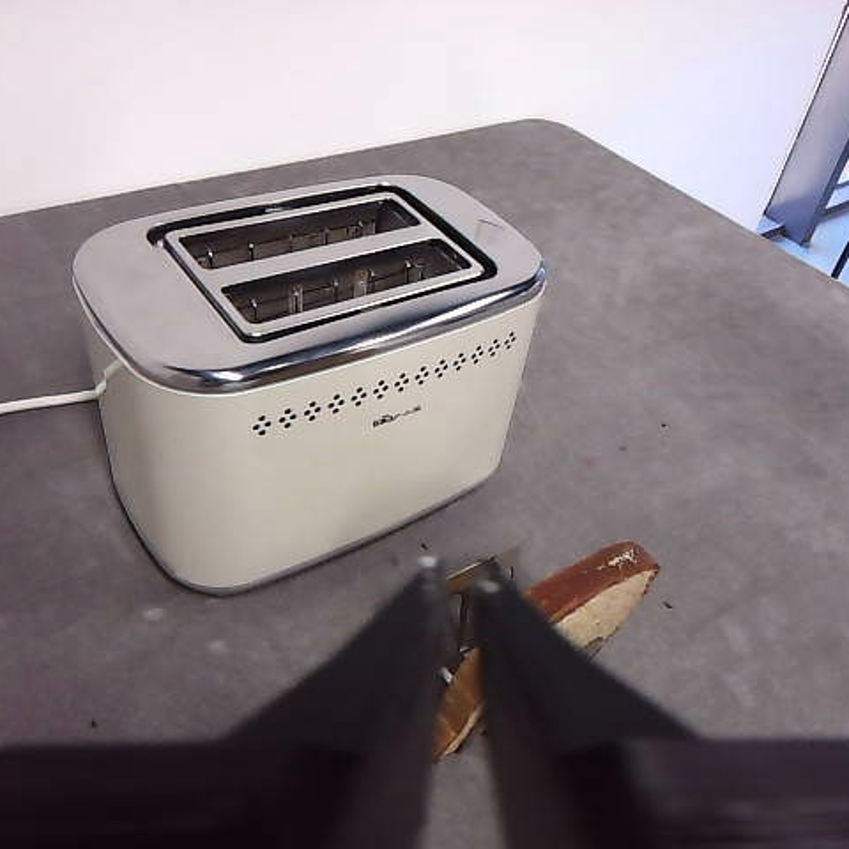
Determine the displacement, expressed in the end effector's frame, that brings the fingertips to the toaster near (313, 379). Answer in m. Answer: 0.070 to the left, 0.043 down, 0.256 forward
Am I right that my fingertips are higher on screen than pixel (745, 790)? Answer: yep
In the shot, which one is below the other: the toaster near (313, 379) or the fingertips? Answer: the fingertips
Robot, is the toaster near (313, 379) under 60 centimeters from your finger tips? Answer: yep
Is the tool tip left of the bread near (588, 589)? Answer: yep
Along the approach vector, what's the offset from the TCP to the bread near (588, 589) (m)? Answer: 0.207
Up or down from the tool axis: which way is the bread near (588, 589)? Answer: down
